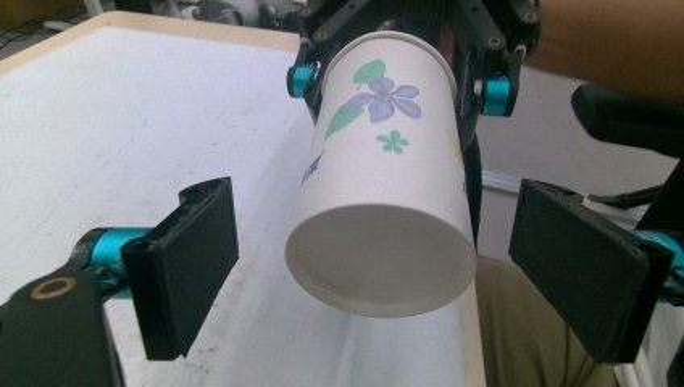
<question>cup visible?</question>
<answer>Yes</answer>
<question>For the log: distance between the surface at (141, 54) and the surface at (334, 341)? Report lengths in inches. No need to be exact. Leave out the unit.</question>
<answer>18</answer>
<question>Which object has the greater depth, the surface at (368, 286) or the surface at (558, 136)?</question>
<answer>surface at (558, 136)</answer>
